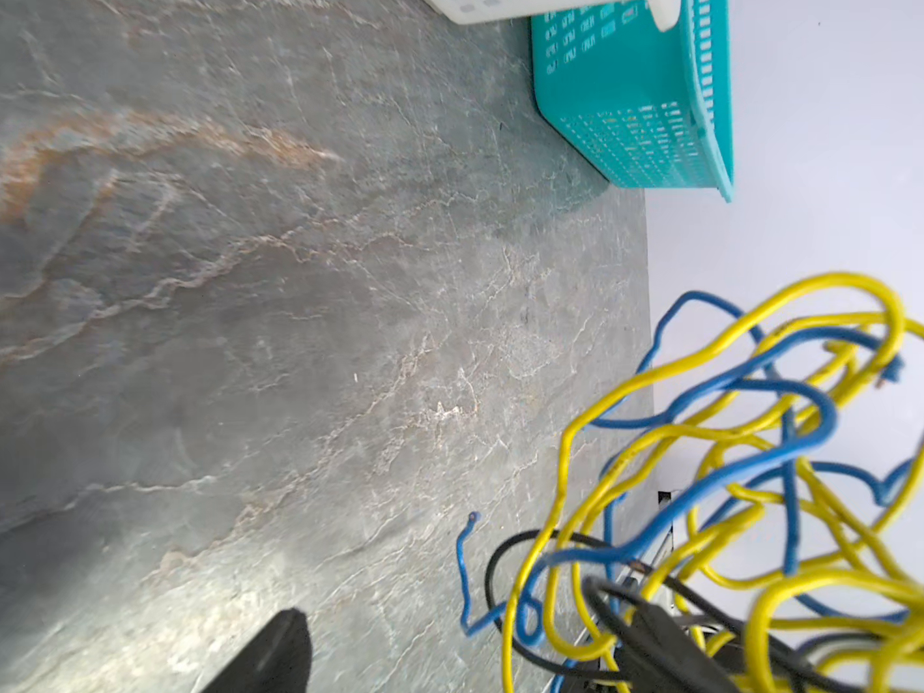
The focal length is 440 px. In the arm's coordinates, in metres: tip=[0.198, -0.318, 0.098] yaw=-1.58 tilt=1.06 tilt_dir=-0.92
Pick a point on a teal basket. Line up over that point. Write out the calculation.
Teal basket: at (633, 87)
Where the gripper would land: (246, 570)
Offset right in the picture ≈ 0.183 m
Offset up in the picture ≈ 0.233 m
Picture right, in the arm's axes = (cos(yaw), sin(yaw)) = (cos(-1.58), sin(-1.58)) = (-0.009, -1.000)
Picture up, in the arm's axes = (-sin(yaw), cos(yaw)) = (1.000, -0.009)
Move = offset right * picture right + offset up * picture up = 0.183 * (-0.009, -1.000) + 0.233 * (1.000, -0.009) = (0.231, -0.185) m
Goal = tip + move = (0.198, -0.318) + (0.231, -0.185) = (0.429, -0.503) m
Length of the move = sqrt(0.231^2 + (-0.185)^2) = 0.296 m
Lined up already (within 0.02 m)? 0.296 >= 0.02, so no
